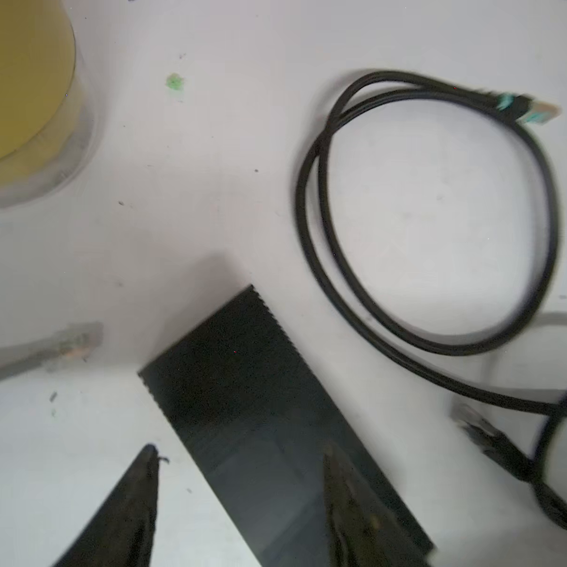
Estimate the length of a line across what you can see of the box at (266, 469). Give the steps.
Actual span ≈ 6.6 cm
Edge pixels: (220, 502), (343, 416)
Apparent span = sqrt((343 - 220)^2 + (502 - 416)^2) = 150 px
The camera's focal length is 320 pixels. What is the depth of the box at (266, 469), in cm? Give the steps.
Distance from the camera = focal length * actual span / apparent span = 320 * 6.6 / 150 = 14.1 cm
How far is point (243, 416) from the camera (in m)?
0.145
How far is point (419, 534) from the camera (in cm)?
14.6
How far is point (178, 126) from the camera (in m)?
0.199
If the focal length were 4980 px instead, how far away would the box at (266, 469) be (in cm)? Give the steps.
Distance from the camera = focal length * actual span / apparent span = 4980 * 6.6 / 150 = 219.1 cm
